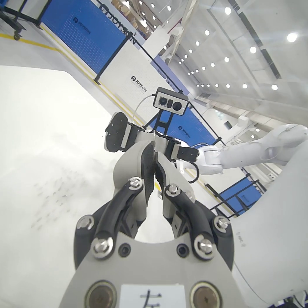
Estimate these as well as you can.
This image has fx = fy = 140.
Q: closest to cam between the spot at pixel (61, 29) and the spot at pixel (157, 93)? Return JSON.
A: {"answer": "spot at pixel (157, 93)"}
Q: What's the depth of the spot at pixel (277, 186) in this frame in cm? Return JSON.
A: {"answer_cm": 35.0}
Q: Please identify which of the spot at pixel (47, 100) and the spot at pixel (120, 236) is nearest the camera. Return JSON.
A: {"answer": "spot at pixel (120, 236)"}
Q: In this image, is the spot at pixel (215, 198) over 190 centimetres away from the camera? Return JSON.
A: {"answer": true}
